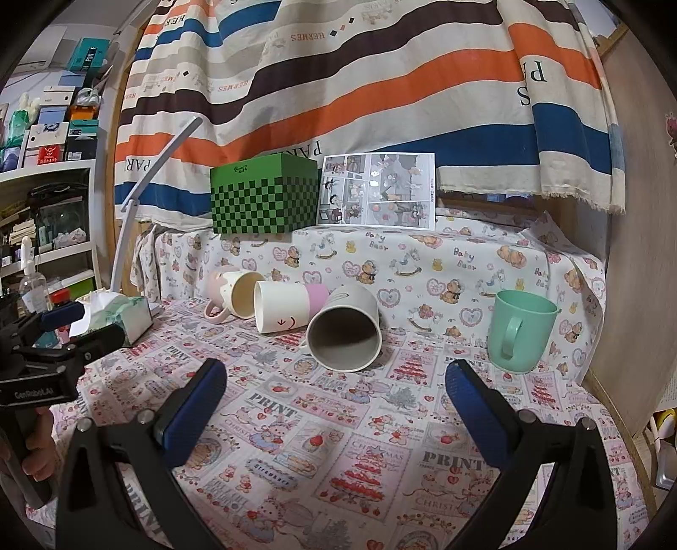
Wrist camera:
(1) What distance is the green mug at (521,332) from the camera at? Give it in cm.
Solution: 23.5 cm
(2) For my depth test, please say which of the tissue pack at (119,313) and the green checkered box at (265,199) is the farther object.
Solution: the green checkered box
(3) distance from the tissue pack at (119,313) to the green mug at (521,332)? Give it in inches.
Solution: 20.9 in
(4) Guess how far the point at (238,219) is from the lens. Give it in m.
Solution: 0.432 m
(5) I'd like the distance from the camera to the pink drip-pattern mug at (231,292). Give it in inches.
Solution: 15.2 in
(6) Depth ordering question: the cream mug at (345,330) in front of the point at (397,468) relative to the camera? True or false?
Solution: false
